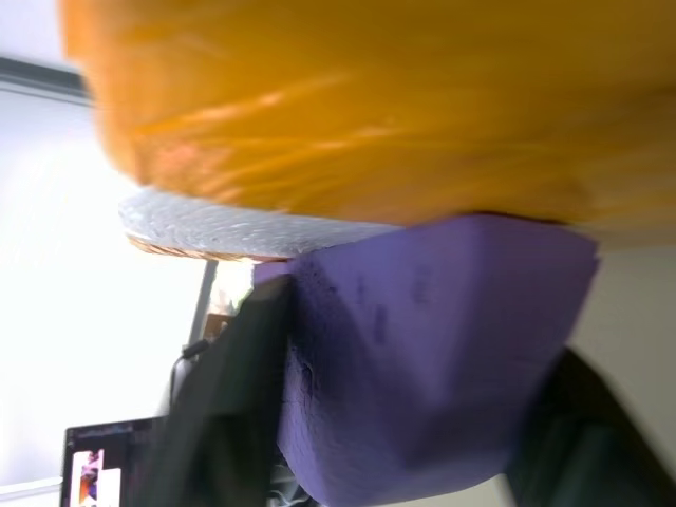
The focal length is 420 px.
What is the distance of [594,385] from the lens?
0.220 feet

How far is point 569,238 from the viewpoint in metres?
0.063

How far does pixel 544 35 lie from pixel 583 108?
0.012 meters

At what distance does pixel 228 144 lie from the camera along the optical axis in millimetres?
59

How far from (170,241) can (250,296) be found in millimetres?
35

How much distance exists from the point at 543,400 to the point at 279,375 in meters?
0.046

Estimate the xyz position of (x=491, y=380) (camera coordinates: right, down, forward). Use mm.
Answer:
(23, 19, 62)

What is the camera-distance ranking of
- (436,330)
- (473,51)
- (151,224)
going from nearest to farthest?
(473,51)
(436,330)
(151,224)

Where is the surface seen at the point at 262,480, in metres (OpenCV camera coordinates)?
(-0.012, 0.036, 0.067)

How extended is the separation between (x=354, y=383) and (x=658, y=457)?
0.154 ft

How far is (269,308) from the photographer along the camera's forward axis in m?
0.082

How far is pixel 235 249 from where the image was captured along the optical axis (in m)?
0.113

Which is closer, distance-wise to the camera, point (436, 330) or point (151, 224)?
point (436, 330)

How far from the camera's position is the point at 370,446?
74mm

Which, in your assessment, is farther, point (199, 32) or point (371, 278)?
point (371, 278)

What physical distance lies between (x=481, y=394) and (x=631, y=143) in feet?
0.130

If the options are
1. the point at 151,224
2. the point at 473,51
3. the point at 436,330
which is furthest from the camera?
the point at 151,224

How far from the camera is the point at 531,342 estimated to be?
6.2 cm

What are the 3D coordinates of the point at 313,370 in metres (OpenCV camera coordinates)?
(-0.005, 0.024, 0.088)

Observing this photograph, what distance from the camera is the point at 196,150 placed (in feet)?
0.206

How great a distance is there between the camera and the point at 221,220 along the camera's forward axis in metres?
0.082

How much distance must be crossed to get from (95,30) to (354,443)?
0.244 feet
